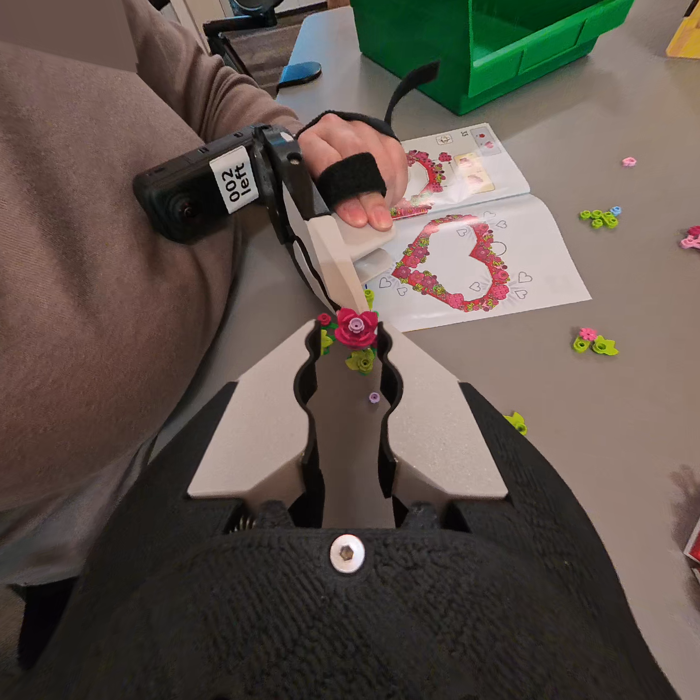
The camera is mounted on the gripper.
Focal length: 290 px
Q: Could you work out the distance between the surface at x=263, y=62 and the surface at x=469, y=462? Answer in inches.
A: 128.5 inches
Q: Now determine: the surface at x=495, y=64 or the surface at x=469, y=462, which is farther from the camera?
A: The surface at x=495, y=64
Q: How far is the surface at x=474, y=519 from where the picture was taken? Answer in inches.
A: 2.3 inches
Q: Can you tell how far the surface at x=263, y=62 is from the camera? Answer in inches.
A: 90.6 inches
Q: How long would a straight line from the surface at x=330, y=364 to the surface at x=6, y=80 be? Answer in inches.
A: 9.5 inches
